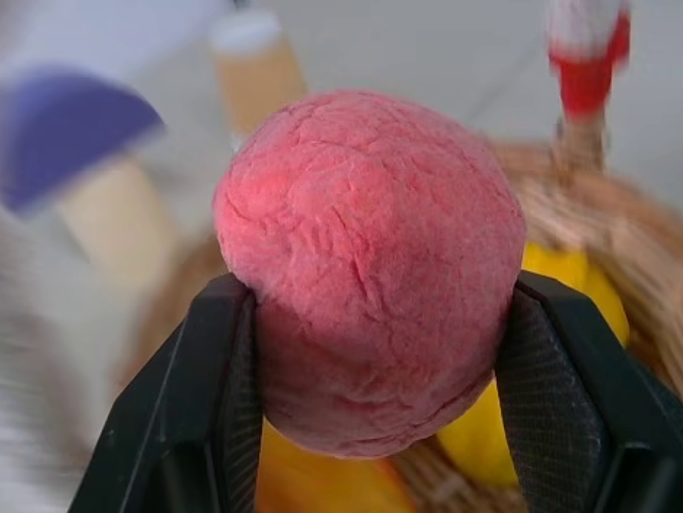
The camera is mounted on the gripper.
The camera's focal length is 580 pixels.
Input: What's the z-distance of the pink fruit at x=369, y=271 from the camera?
Output: Estimated at 7.9 centimeters.
Input: Identify whichever of the surface at x=238, y=127 and the surface at x=434, y=346 lies farther from the camera.
Output: The more distant is the surface at x=238, y=127.
Input: How far away from the viewer does the surface at x=383, y=335 sit?
Output: Somewhere near 8.1 centimeters.
